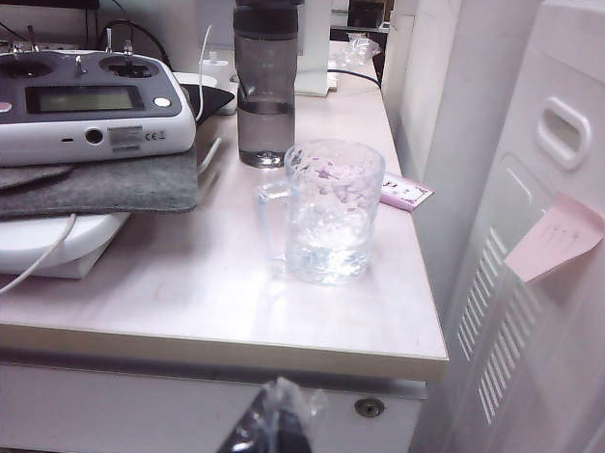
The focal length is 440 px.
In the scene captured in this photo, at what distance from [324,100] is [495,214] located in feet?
1.370

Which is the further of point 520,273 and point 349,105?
point 349,105

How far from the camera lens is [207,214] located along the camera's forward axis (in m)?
0.442

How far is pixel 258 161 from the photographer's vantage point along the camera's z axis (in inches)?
21.15

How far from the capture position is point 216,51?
783 millimetres

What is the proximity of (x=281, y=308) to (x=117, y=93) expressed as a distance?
9.33 inches

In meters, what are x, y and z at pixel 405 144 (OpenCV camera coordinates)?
(0.165, -0.132, 0.699)

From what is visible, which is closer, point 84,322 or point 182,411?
point 84,322

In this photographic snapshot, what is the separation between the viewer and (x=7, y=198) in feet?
1.019

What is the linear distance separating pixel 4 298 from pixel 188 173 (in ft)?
0.542

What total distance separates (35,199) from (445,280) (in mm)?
518

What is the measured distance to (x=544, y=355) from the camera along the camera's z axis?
371 mm

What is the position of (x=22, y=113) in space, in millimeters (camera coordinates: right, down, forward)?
(-214, -87, 343)

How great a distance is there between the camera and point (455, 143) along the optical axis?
0.527 meters

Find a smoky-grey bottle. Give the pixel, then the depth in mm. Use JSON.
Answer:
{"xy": [265, 81], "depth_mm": 489}

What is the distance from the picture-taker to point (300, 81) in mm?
803

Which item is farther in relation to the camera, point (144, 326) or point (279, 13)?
point (279, 13)

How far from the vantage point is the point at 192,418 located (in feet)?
1.221
